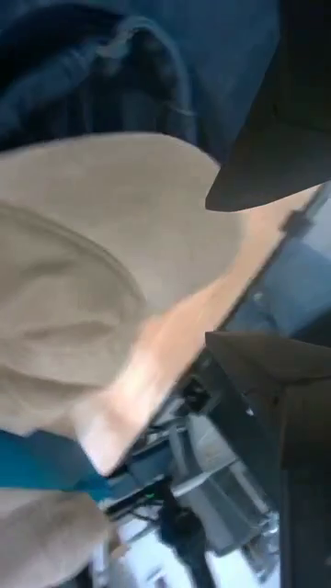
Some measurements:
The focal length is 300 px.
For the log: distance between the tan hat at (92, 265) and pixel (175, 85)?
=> I'd say 3.7 in.
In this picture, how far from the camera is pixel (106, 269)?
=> I'd estimate 5.2 in.
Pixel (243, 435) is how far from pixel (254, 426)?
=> 5.0 in or so.
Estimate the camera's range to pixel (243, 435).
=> Close to 90.9 in.
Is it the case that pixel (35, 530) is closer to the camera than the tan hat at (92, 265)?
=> No
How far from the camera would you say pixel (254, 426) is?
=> Estimated at 88.7 in.
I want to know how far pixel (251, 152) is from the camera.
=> Somewhere near 2.8 in.
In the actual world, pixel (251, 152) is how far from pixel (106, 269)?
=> It's about 3.2 in.
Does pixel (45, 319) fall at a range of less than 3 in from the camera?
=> No
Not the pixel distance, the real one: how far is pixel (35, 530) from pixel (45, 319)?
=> roughly 7.5 in
